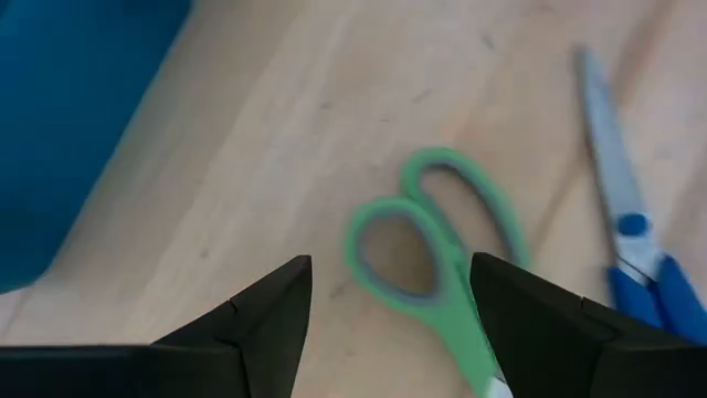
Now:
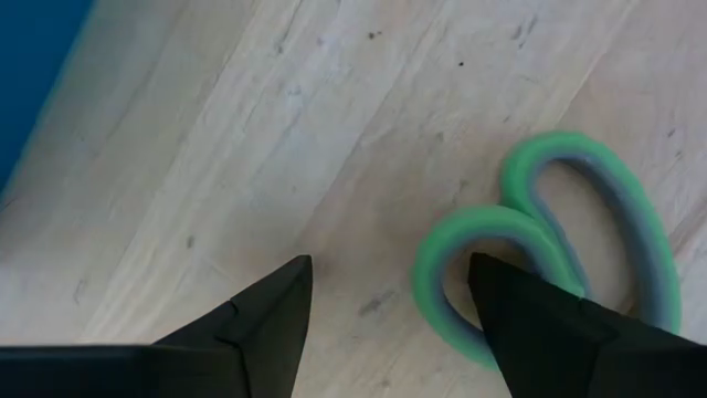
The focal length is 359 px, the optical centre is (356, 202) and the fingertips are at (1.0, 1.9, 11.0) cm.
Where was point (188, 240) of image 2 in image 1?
[203, 252]
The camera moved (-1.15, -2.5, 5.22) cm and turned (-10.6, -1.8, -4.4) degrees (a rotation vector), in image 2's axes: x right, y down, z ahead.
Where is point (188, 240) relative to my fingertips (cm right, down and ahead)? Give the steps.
Same point in image 1: (203, 252)
Lens distortion: small
Without the rotation = (203, 252) rotated by (10.6, 1.8, 4.4) degrees = (216, 174)
Disparity in y = 174 - 240 = -66 px
Pixels from centre = 174 - 202 = -28 px
Depth = (focal length * move down - pixels from centre * move ahead) / disparity = (359 * (-2.5) - (-28) * 5.22) / (-66) = (-897.5 - (-146.16)) / (-66) = -751.34 / (-66) = 11.4 cm
Right of the camera = (x - centre x) * depth / focal length = (188 - 356) * 11.4 / 359 = -5.3 cm
Down from the camera = (y - centre y) * depth / focal length = (240 - 202) * 11.4 / 359 = 1.2 cm
From the fingertips = (right, down, depth) - fingertips = (-5.3, 1.2, 11.4) - (1.0, 1.9, 11.0) = (-6.3, -0.7, 0.4) cm
Between the fingers? no
